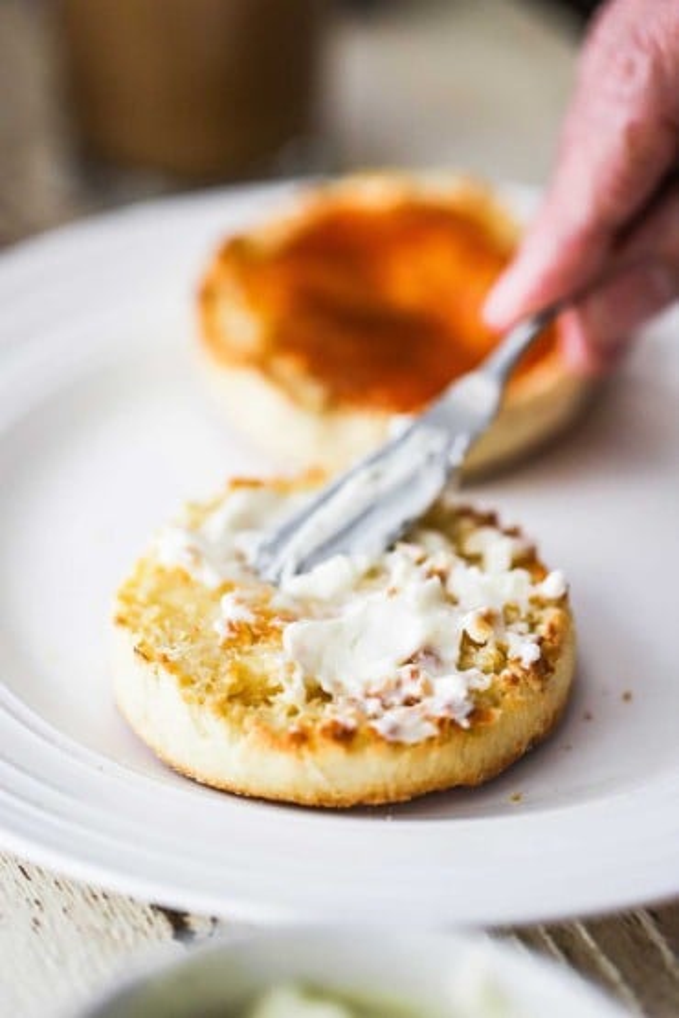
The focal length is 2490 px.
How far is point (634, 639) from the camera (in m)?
0.523
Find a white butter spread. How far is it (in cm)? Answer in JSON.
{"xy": [373, 613], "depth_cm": 47.6}
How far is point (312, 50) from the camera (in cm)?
73.5
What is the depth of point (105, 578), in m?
0.542
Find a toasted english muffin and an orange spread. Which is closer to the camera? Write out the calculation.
Toasted english muffin: at (340, 655), depth ≈ 47.0 cm
Orange spread: at (375, 299), depth ≈ 62.5 cm
Depths: 47.0 < 62.5
Answer: toasted english muffin
